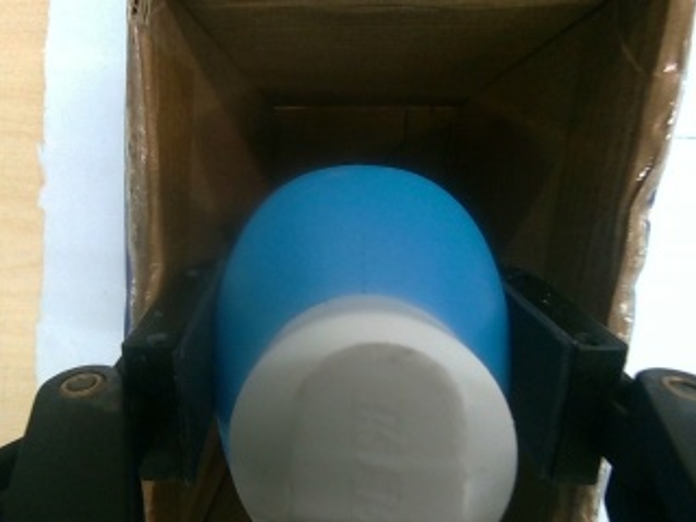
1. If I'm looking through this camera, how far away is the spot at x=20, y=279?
Maybe 26.7 cm.
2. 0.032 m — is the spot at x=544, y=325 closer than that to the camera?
no
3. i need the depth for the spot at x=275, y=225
Depth: 8.8 cm.
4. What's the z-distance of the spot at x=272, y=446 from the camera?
Somewhere near 6.2 cm.
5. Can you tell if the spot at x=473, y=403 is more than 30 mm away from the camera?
yes
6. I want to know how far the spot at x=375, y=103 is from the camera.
23.6 cm, roughly.
